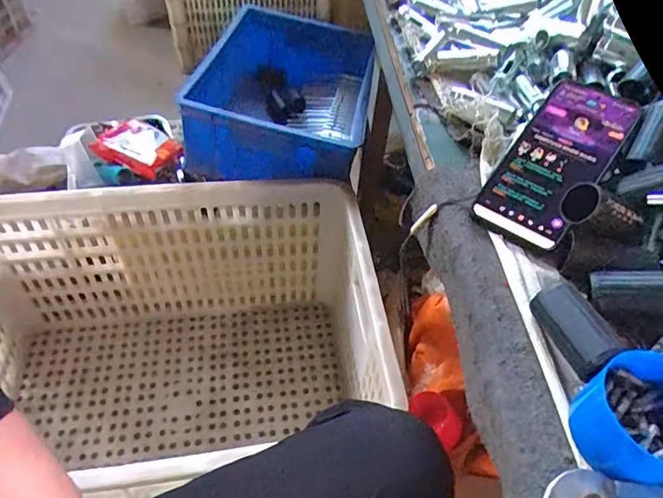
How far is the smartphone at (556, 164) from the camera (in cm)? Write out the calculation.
Edges: (603, 91), (505, 234)
Actual size across the view ≈ 14.5 cm
Apparent size = √((603 - 505)² + (234 - 91)²) = 173 px
Focal length ≈ 500 px
Distance from the camera = focal length × actual size / apparent size = 500 × 14.5 / 173 = 41.9 cm
